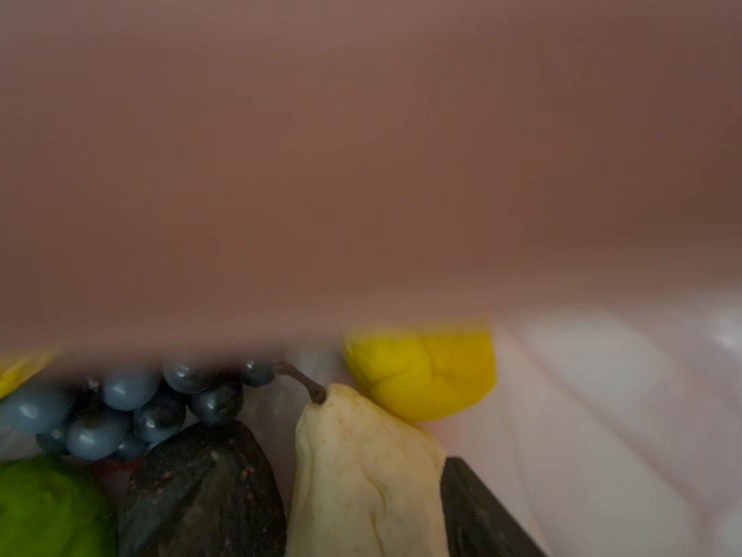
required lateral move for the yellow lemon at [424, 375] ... right
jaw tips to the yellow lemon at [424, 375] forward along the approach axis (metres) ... 0.035
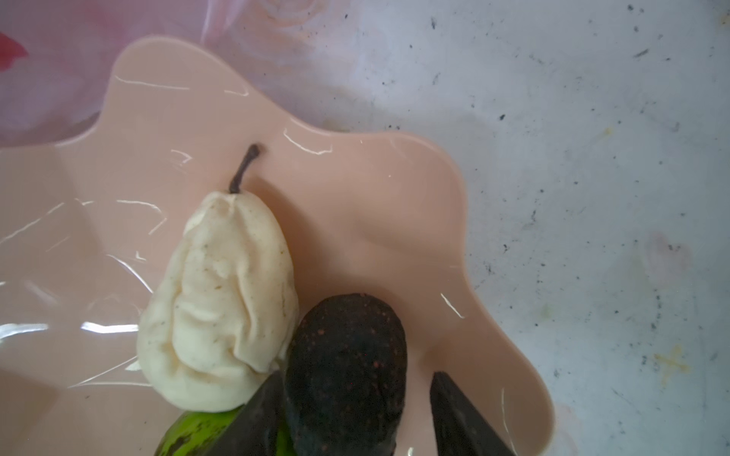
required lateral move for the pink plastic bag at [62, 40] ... left
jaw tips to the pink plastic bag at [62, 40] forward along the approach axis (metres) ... 0.110
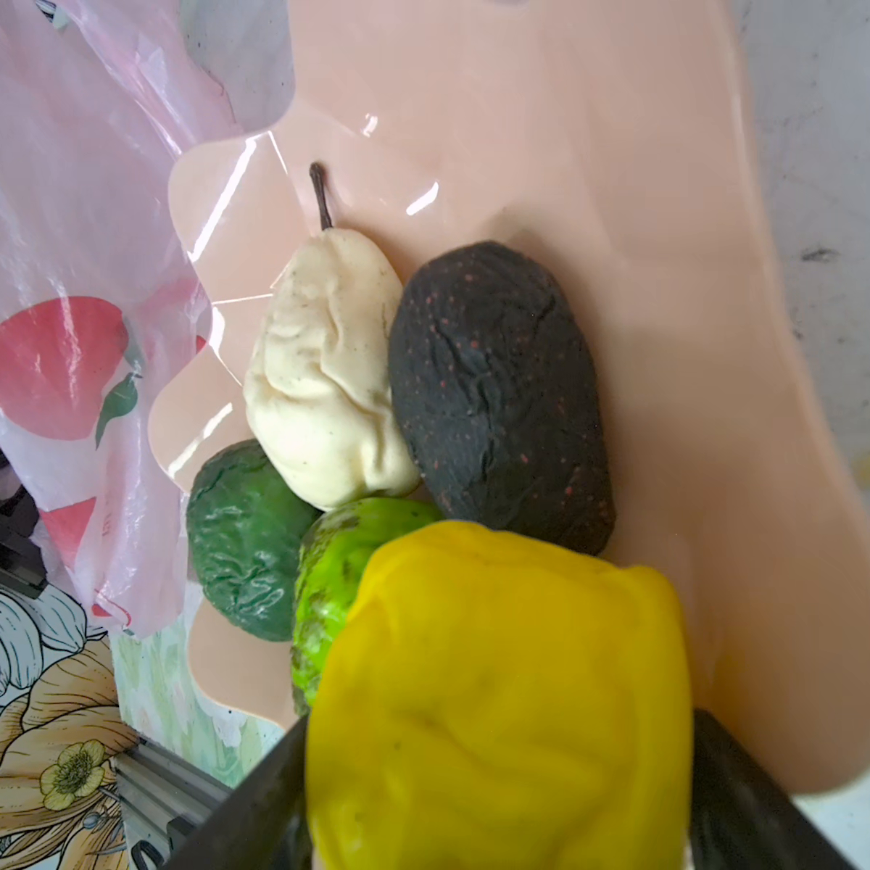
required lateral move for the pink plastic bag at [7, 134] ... left
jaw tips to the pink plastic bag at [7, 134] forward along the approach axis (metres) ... 0.131
